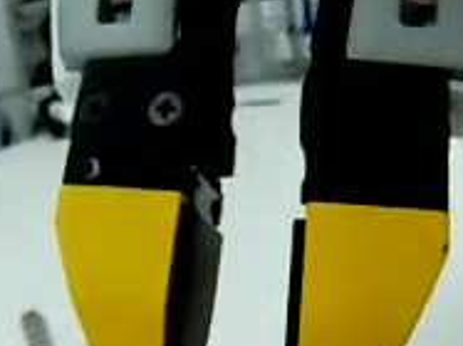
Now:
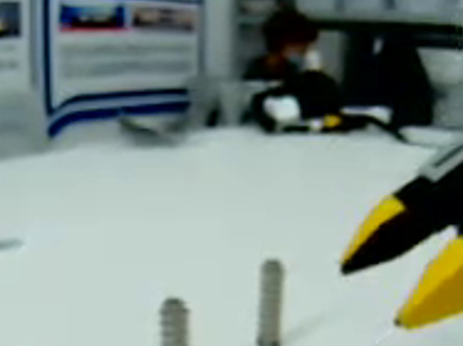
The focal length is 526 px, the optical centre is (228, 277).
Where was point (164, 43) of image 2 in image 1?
out of view
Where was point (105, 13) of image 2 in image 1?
out of view
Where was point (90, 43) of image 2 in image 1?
out of view
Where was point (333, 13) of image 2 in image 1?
out of view
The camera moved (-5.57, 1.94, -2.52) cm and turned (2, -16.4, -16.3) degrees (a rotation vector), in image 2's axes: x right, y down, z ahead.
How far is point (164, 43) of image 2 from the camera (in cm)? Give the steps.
In image 1: out of view, so can't triangulate
Depth ≈ 250.0 cm
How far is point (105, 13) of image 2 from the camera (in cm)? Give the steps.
In image 1: out of view, so can't triangulate
Depth ≈ 221.5 cm
